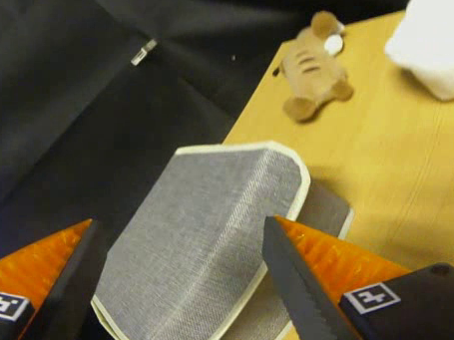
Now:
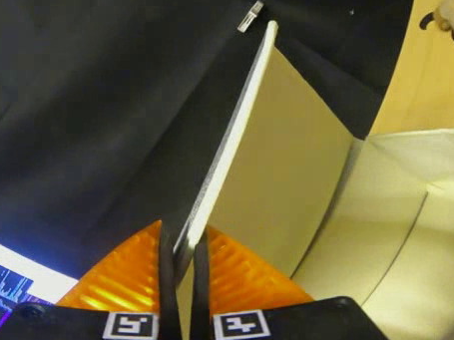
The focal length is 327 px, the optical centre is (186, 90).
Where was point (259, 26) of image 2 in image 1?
[150, 61]
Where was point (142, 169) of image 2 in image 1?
[31, 171]
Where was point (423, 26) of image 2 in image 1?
[275, 73]
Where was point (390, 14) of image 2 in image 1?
[262, 62]
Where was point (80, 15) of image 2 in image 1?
[0, 32]
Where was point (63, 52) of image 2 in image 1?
out of view
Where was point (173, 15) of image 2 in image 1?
[77, 42]
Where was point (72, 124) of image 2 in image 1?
out of view
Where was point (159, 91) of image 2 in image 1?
[53, 106]
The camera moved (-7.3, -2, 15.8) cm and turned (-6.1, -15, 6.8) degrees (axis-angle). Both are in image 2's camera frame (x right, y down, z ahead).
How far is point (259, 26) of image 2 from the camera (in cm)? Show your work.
Match in image 1: (150, 61)
Lens distortion: too large to triangulate
Estimated depth ≈ 92.2 cm
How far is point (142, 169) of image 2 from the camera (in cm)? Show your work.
Match in image 1: (31, 171)
Lens distortion: too large to triangulate
Estimated depth ≈ 83.8 cm
